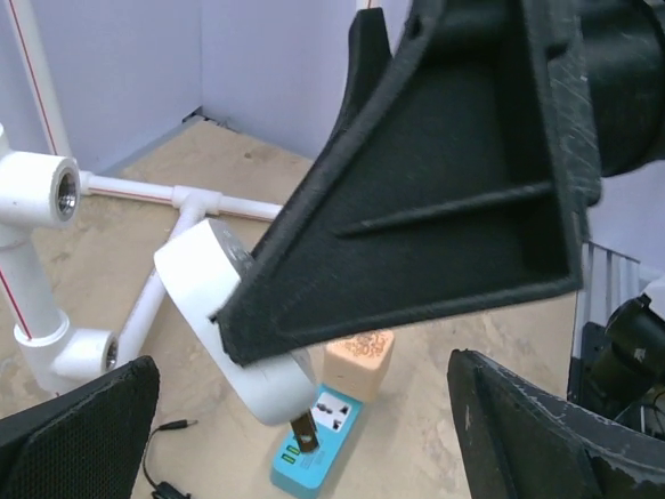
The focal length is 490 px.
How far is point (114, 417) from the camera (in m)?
0.114
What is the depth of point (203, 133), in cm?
87.5
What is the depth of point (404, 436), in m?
0.513
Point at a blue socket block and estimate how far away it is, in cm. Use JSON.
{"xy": [299, 471], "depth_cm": 43.8}
